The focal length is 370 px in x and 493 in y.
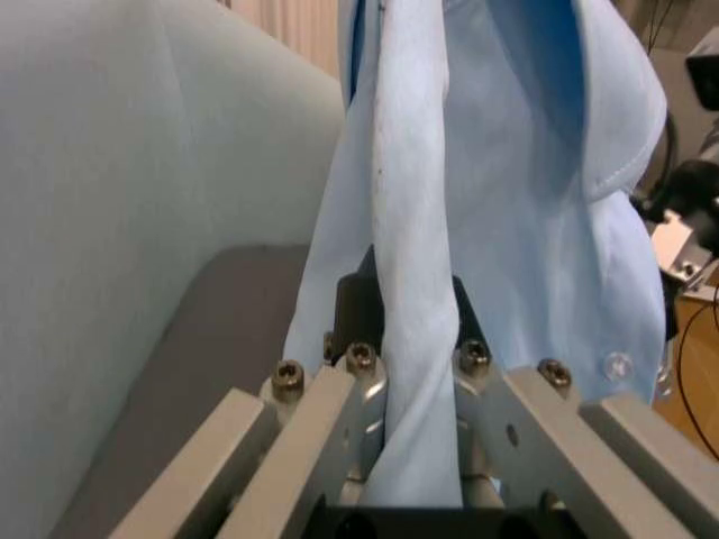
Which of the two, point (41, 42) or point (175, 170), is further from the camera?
point (175, 170)

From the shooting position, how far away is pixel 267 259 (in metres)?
0.684

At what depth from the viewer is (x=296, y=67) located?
56.0 cm

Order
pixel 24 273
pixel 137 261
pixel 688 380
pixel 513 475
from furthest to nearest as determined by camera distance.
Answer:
pixel 688 380 → pixel 137 261 → pixel 24 273 → pixel 513 475

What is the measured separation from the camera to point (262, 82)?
1.846ft

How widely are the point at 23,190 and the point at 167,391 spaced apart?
27.2 centimetres

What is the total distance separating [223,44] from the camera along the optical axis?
0.547 metres

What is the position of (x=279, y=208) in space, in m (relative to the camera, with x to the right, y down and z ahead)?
(-0.141, -0.087, 0.659)

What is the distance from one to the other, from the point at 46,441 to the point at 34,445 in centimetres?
1.4

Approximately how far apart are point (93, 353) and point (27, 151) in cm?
20.7

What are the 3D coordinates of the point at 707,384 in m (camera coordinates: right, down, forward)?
(1.002, 0.240, 1.032)

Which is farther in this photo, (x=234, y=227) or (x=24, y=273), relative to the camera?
(x=234, y=227)

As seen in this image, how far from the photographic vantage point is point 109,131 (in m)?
0.475

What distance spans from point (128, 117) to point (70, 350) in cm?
24.5

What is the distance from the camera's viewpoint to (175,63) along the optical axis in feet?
1.807

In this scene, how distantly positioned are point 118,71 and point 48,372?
11.82 inches

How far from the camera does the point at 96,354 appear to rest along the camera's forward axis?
49.0 centimetres

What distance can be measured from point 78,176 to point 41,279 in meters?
0.100

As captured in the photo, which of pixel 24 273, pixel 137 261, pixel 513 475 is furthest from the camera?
pixel 137 261

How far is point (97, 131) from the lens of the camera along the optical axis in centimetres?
45.9

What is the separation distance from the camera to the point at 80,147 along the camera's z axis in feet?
1.437

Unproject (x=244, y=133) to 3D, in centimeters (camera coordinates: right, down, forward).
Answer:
(-18.6, -17.3, 59.9)
